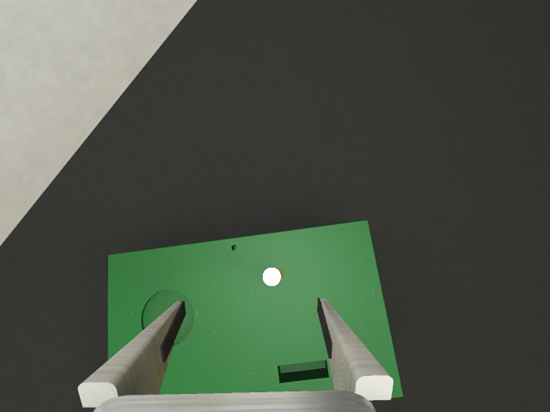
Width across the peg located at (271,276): 10 mm
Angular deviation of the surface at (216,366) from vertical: 90 deg
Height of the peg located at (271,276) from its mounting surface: 43 mm
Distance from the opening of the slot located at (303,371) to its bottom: 18 mm
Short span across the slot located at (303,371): 10 mm
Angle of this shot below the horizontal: 77 deg
